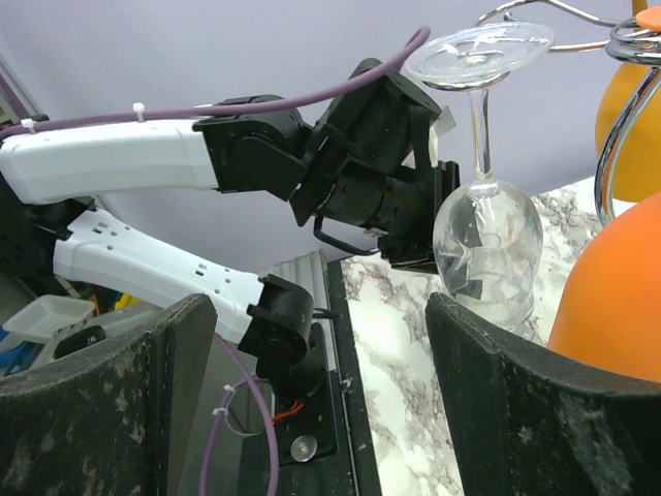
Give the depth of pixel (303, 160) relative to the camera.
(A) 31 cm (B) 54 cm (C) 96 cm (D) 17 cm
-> A
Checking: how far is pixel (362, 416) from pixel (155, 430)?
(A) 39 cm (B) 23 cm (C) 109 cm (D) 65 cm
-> A
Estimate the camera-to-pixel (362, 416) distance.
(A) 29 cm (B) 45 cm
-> B
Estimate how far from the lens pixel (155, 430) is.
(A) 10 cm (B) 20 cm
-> A
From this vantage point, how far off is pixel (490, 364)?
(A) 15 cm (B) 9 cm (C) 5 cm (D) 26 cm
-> B
